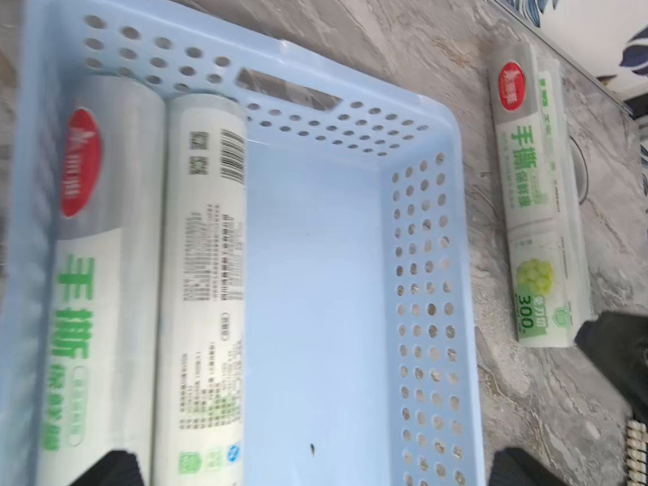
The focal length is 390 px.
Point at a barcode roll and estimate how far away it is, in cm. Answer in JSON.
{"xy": [196, 483], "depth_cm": 18.8}
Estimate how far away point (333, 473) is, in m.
0.277
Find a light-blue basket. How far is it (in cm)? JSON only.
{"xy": [365, 475], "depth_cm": 29.1}
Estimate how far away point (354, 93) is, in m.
0.234
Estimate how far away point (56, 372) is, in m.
0.168
